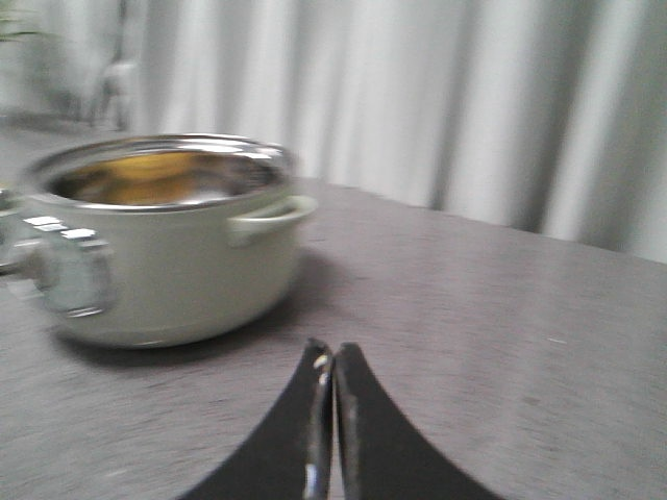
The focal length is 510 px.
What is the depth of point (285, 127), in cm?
88.3
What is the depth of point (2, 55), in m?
1.297
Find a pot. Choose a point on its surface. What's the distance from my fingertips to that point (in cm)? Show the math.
Where the fingertips would meet: at (340, 377), depth ~ 11.7 cm
Pot: at (156, 240), depth ~ 37.3 cm
Forward = object depth - fingertip depth = 37.3 - 11.7 = 25.6 cm
Right of the fingertips ~ -13.3 cm
Down from the fingertips ~ -3.1 cm
Total distance = sqrt(forward**2 + right**2 + down**2) = sqrt(25.6**2 + (-13.3)**2 + (-3.1)**2) = 29.0 cm
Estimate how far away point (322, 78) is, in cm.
80.6
